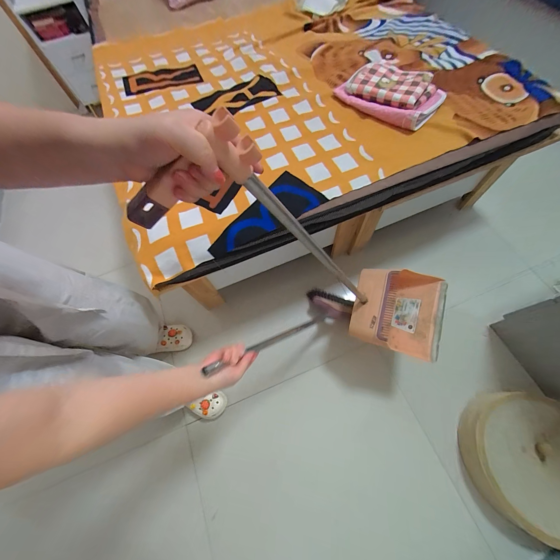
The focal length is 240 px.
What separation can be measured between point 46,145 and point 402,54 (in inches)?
53.10

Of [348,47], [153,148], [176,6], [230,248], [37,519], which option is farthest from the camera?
[176,6]

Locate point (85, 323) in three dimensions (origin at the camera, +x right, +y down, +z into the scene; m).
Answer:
(-0.424, 0.095, 0.521)

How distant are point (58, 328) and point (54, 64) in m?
1.813

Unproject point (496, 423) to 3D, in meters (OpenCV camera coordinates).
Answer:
(0.669, 0.443, 0.738)

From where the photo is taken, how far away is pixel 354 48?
104.7cm

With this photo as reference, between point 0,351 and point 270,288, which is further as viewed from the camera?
point 270,288

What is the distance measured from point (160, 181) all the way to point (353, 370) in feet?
3.207

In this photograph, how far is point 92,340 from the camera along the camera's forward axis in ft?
1.859

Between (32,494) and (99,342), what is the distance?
75.1 centimetres

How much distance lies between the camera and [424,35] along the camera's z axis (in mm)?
1036

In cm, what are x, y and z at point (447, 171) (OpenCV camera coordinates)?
(52.2, -33.9, 74.3)

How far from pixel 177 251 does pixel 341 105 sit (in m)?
0.769

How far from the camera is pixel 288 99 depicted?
2.827 feet

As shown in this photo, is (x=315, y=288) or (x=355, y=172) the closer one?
(x=355, y=172)

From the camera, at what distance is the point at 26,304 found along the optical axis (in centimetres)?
40.0

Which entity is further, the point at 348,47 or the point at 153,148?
the point at 348,47

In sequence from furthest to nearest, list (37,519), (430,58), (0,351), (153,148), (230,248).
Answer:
(430,58) → (37,519) → (230,248) → (0,351) → (153,148)

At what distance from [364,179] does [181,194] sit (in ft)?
2.022

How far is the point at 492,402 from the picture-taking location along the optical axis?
2.569 feet

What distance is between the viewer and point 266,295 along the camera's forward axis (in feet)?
3.910

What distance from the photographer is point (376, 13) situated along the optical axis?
1.113 m

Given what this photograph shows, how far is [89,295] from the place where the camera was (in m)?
0.538
